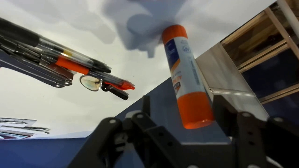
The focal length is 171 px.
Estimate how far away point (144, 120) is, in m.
0.118
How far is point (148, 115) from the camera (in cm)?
12.7
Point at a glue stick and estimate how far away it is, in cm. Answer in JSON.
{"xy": [186, 67], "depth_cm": 15.1}
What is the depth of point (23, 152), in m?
0.458
